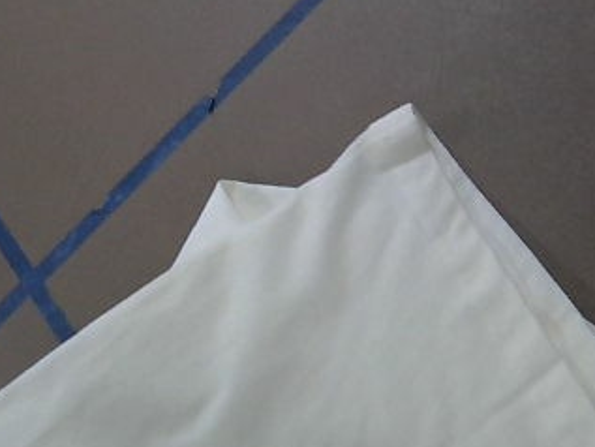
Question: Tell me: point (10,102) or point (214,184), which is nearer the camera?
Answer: Point (214,184)

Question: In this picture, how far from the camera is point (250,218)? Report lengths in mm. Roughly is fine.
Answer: About 394 mm

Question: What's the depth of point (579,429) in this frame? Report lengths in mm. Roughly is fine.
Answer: About 314 mm

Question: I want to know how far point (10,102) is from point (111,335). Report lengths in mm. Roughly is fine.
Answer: About 158 mm

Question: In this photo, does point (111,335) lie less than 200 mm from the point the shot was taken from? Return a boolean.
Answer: False

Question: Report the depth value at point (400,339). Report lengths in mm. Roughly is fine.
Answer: About 350 mm

